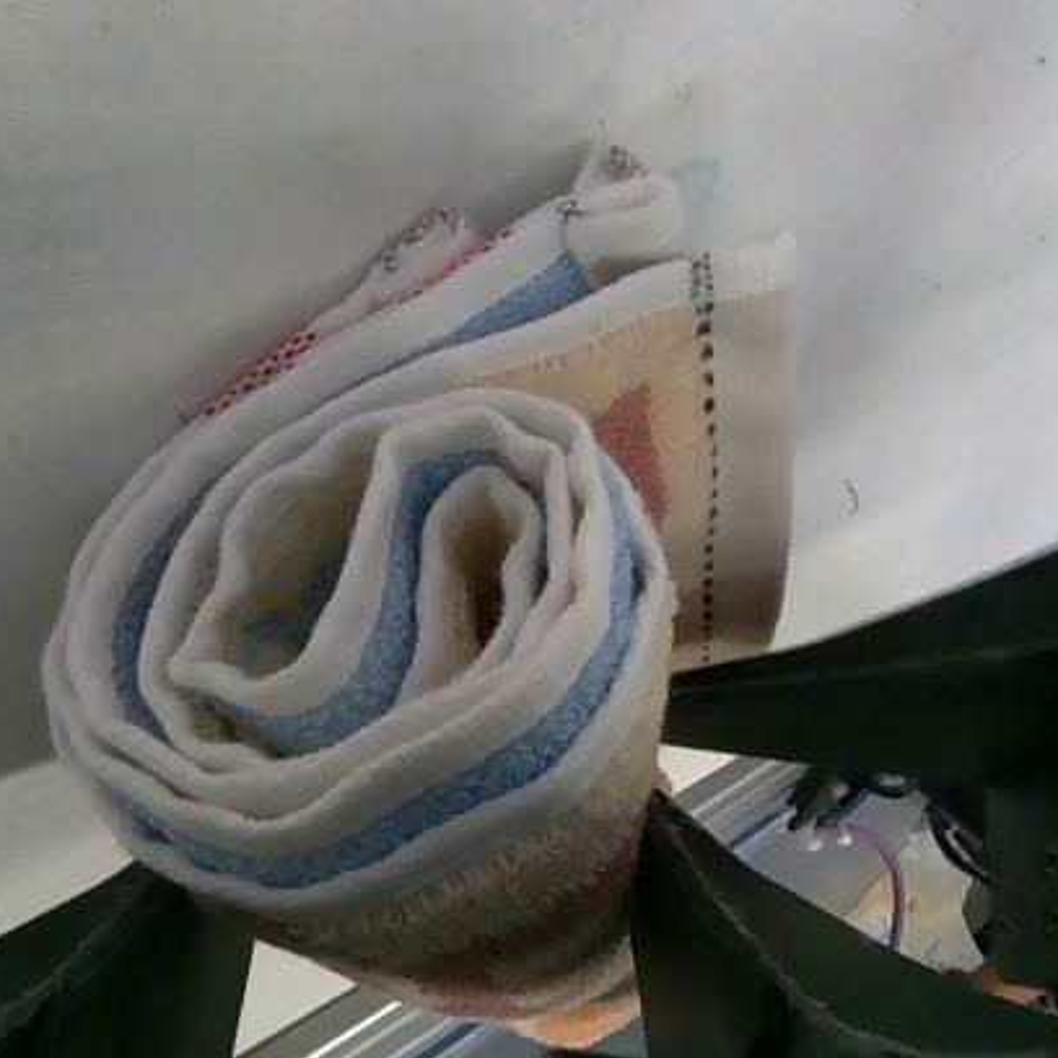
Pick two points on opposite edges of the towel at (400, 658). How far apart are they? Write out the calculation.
Real size: about 9.4 cm
Endpoints: (294, 951), (569, 196)
Size in the image = sqrt((569 - 294)^2 + (951 - 196)^2) = 804 px
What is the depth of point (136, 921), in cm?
9.4
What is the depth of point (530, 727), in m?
0.095
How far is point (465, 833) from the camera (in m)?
0.096
